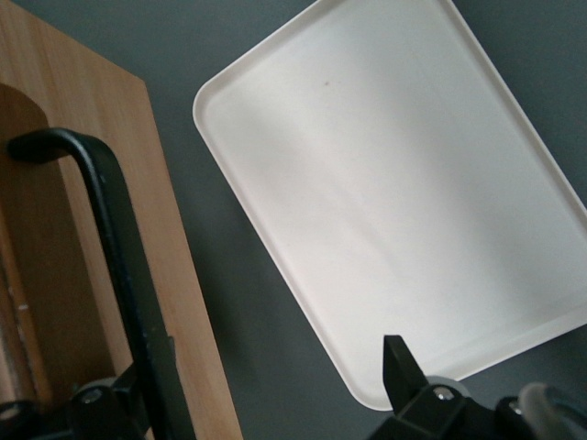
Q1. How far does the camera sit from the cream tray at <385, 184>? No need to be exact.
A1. around 35 centimeters

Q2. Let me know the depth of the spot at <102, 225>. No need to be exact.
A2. around 11 centimeters

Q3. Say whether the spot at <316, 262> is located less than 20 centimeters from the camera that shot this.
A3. no

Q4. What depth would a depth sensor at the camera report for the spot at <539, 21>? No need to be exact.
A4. around 31 centimeters

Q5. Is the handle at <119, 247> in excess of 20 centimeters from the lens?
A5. no

